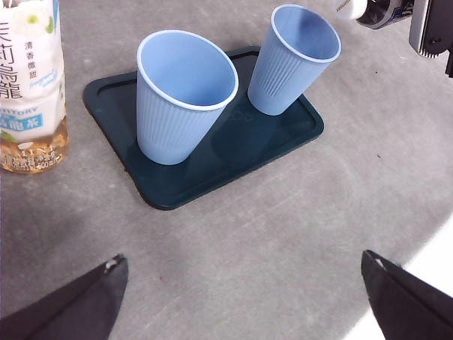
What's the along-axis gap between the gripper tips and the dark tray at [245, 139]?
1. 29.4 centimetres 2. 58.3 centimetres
1
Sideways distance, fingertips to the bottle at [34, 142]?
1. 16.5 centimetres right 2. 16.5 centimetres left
2
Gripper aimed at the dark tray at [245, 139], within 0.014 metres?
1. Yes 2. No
2
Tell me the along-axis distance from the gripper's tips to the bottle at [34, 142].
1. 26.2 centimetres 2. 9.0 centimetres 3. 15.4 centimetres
3
